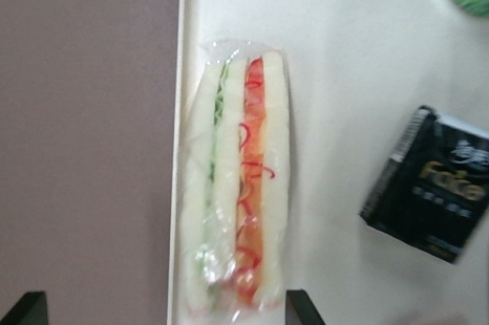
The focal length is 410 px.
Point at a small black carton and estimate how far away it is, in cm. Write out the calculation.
Location: (439, 185)
Opposite edges: (408, 244), (464, 126)
Span in pixels = √((464 − 408)² + (244 − 126)²) = 131 px
Actual span ≈ 6.8 cm
Depth = focal length × actual span / span in pixels = 410 × 6.8 / 131 = 21.3 cm
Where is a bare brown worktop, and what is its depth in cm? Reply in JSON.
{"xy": [14, 112], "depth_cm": 27.8}
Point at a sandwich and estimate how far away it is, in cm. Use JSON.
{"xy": [235, 178], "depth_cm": 23.5}
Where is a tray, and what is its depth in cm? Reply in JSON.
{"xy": [349, 29], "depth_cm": 23.2}
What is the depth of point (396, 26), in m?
0.23
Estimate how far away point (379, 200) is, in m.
0.22
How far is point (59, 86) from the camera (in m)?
0.27
